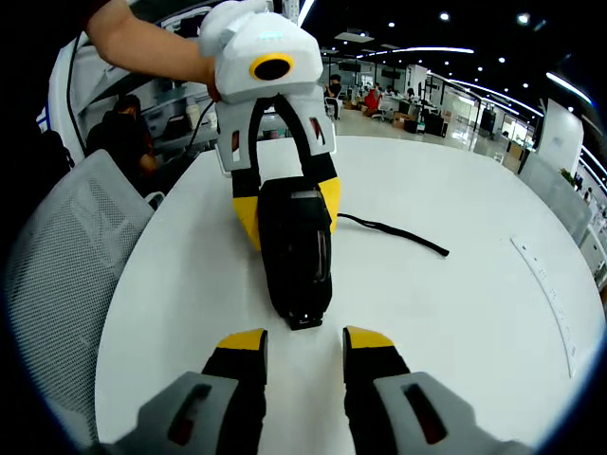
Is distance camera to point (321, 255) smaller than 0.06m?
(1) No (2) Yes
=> 1
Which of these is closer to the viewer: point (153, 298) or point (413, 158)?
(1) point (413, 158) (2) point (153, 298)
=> 2
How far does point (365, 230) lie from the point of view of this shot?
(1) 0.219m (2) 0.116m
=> 1
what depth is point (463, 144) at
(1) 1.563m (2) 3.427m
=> 2
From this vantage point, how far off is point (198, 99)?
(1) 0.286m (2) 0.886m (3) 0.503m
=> 2
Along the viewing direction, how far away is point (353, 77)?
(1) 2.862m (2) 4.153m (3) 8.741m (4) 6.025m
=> 2
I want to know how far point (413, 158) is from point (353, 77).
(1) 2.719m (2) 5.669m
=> 2
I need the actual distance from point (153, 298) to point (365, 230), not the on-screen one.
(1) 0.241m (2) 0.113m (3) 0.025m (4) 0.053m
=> 1
